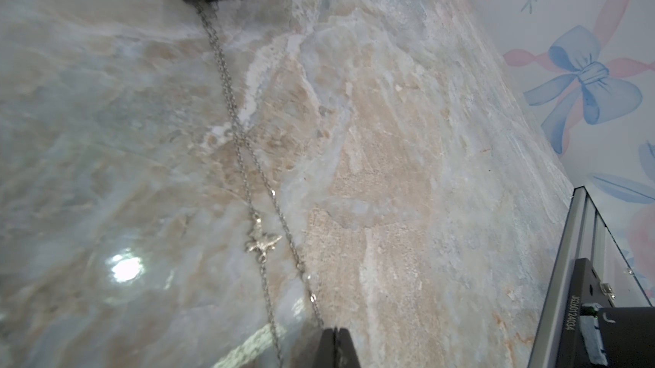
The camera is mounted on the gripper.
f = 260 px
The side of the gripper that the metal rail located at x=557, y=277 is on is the right.
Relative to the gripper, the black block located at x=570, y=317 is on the right.
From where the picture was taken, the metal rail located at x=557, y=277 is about 246 millimetres away.
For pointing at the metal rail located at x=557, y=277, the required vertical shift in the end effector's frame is down.
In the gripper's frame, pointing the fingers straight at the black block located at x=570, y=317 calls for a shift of 203 millimetres to the right and 102 millimetres down.
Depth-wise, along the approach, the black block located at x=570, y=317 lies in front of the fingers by 90 millimetres.
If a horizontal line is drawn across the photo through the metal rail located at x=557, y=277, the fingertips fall below it.
